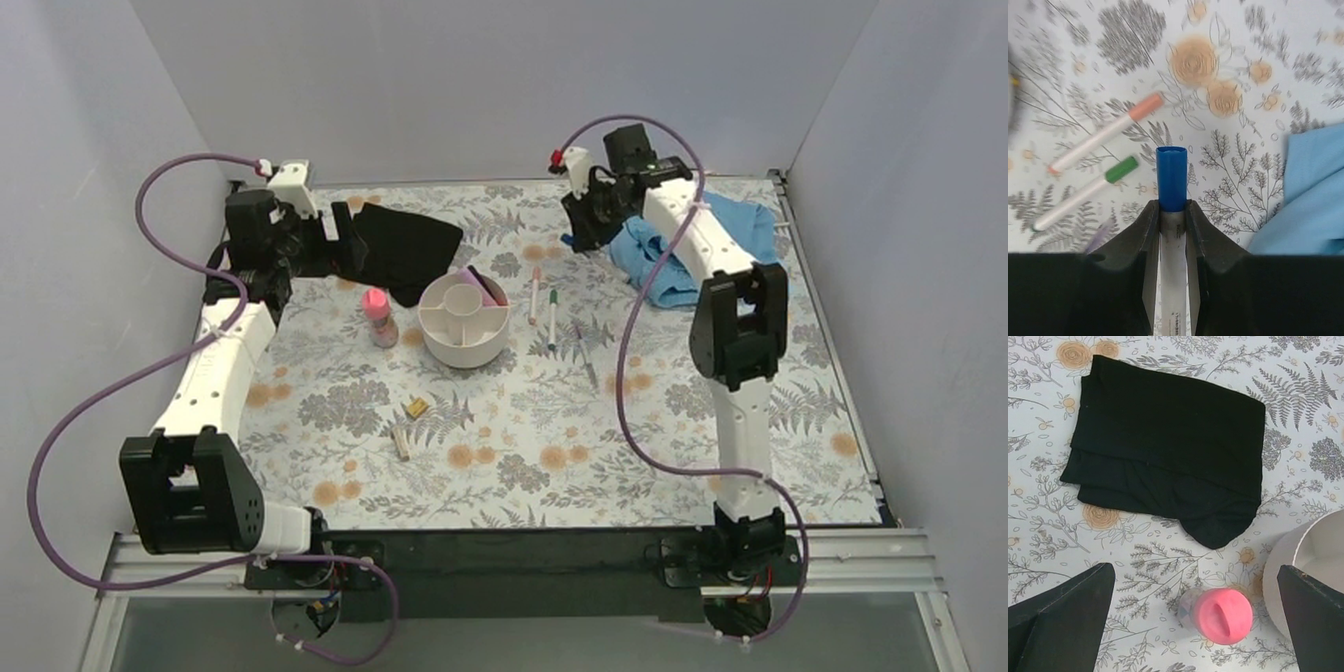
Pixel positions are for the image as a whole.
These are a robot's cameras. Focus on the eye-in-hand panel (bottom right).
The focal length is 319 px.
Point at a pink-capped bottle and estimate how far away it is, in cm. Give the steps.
Position in the image: (1225, 615)
Edges: (1214, 589), (1214, 642)
Size in pixels = 642 − 589 = 53 px
Actual size ≈ 3.8 cm
Depth = focal length × actual size ÷ size in pixels = 319 × 3.8 ÷ 53 = 22.9 cm
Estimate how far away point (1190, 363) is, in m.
0.41
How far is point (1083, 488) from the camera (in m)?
0.34
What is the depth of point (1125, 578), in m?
0.34
